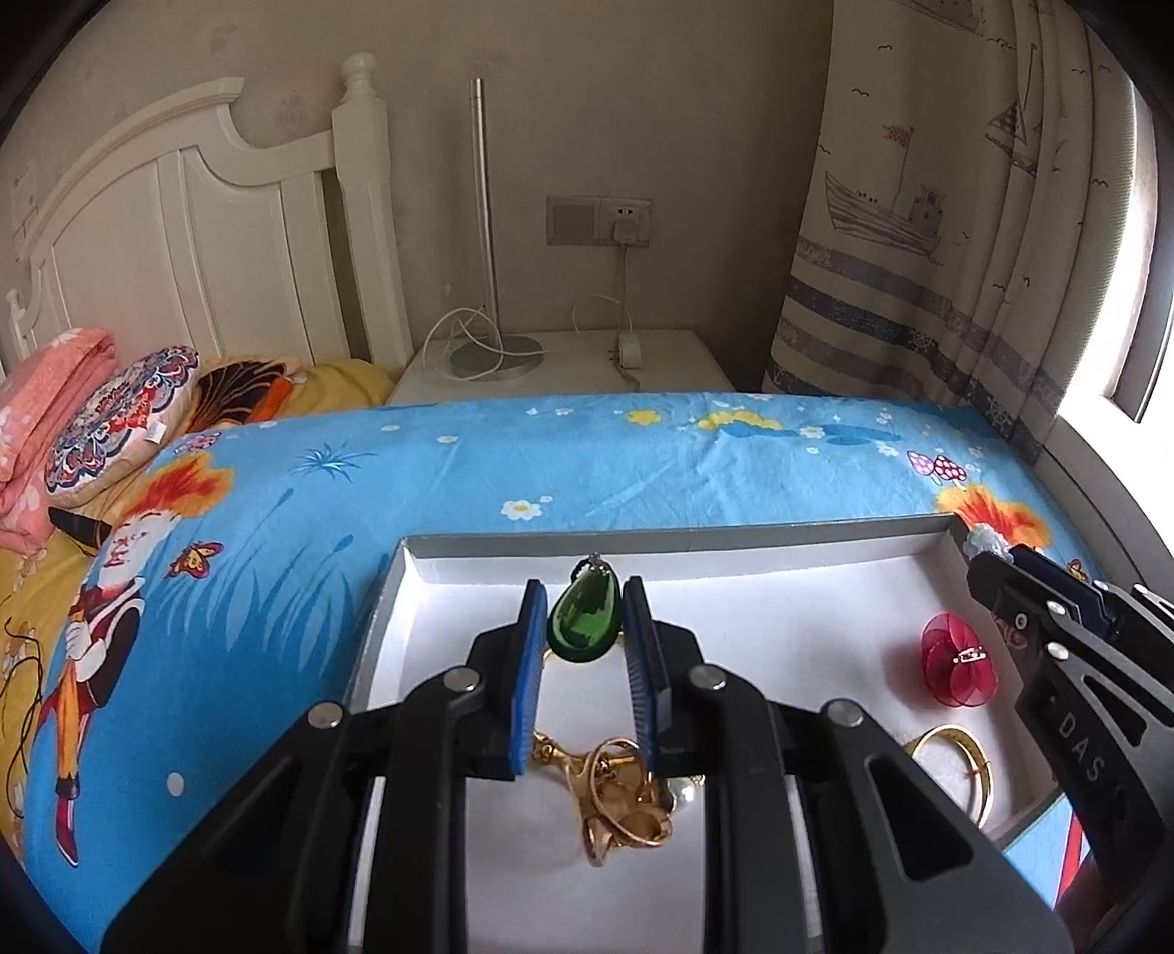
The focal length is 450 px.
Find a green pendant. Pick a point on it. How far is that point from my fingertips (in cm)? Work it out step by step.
Where the fingertips would meet: pixel (584, 601), depth ≈ 13.1 cm
Green pendant: pixel (585, 617), depth ≈ 11.7 cm
Ahead = object depth - fingertip depth = 11.7 - 13.1 = -1.4 cm
Right of the fingertips ≈ 0.0 cm
Down from the fingertips ≈ 0.1 cm
Distance = sqrt(ahead^2 + right^2 + down^2) = sqrt((-1.4)^2 + 0.0^2 + 0.1^2) = 1.4 cm
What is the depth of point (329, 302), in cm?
67.3
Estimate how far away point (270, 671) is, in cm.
15.8
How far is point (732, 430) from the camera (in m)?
0.290
